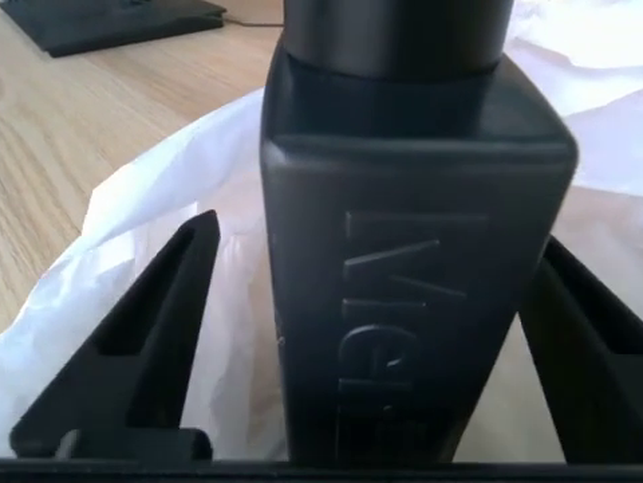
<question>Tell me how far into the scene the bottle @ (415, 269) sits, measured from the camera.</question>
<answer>The depth is 5.7 cm.</answer>
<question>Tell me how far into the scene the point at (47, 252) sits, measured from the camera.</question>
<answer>The depth is 18.3 cm.</answer>
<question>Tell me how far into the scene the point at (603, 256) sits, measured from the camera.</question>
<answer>The depth is 17.4 cm.</answer>
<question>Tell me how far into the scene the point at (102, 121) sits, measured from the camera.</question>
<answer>The depth is 27.5 cm.</answer>
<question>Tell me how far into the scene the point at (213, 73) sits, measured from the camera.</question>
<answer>The depth is 33.8 cm.</answer>
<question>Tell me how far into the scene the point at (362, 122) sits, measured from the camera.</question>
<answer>The depth is 5.0 cm.</answer>
